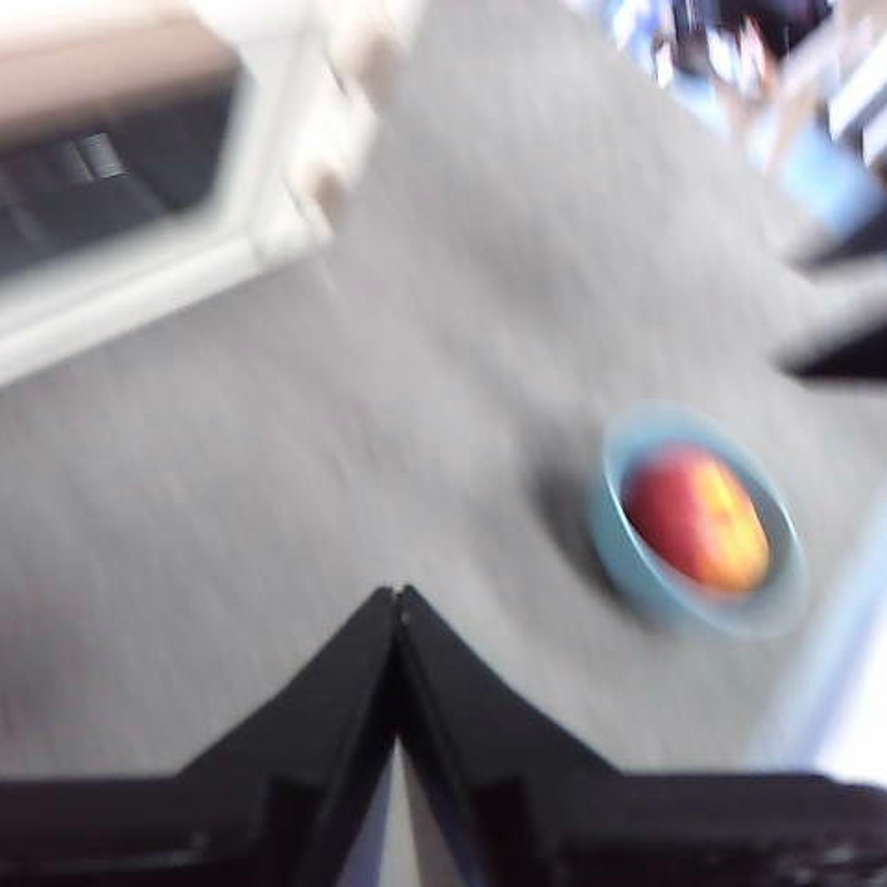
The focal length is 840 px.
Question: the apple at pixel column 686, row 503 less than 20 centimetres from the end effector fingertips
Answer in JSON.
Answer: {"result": false}

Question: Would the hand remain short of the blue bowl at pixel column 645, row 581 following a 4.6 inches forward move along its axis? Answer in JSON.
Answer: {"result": true}

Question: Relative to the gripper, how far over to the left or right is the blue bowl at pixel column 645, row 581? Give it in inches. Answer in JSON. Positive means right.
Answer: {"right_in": 5.1}

